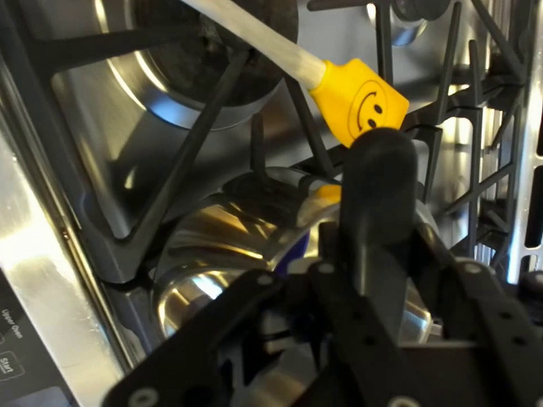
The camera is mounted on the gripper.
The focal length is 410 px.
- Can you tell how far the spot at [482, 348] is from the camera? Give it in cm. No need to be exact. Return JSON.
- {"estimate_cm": 9}
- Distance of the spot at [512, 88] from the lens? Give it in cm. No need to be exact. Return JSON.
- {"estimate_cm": 50}
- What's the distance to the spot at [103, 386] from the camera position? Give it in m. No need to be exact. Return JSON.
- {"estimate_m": 0.28}
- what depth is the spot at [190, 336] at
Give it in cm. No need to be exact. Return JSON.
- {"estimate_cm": 10}
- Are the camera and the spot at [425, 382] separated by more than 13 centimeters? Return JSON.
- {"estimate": false}
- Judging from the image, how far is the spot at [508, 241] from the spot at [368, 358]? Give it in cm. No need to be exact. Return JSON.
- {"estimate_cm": 59}
